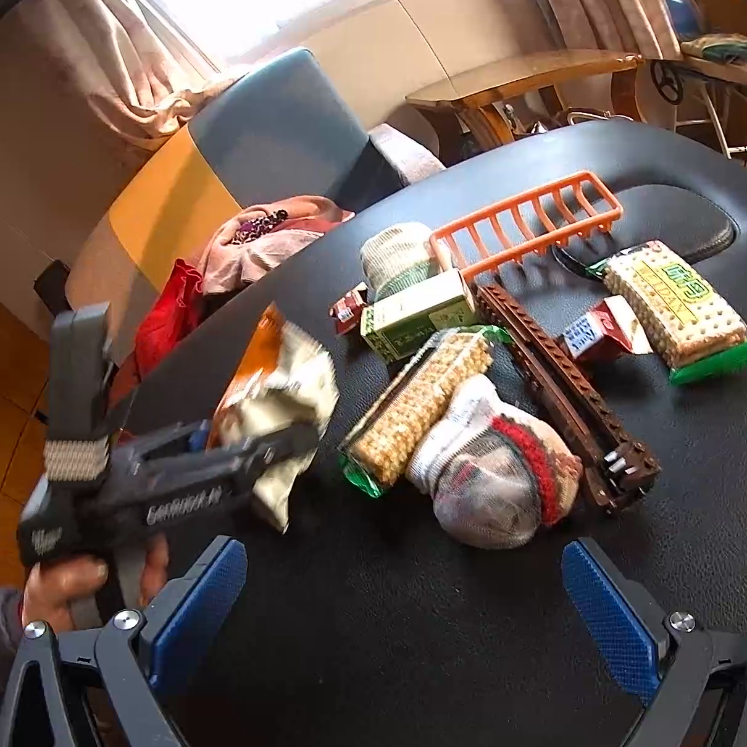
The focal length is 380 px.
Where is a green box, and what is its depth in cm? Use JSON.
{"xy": [417, 315], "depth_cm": 22.3}
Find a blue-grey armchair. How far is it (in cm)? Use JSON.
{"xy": [281, 130], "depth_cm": 69.2}
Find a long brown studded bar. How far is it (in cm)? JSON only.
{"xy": [565, 389], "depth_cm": 16.2}
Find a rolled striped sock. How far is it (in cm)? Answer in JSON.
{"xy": [491, 482], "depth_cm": 13.1}
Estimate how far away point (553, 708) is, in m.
0.111
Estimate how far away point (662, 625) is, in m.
0.060
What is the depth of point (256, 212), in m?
0.693
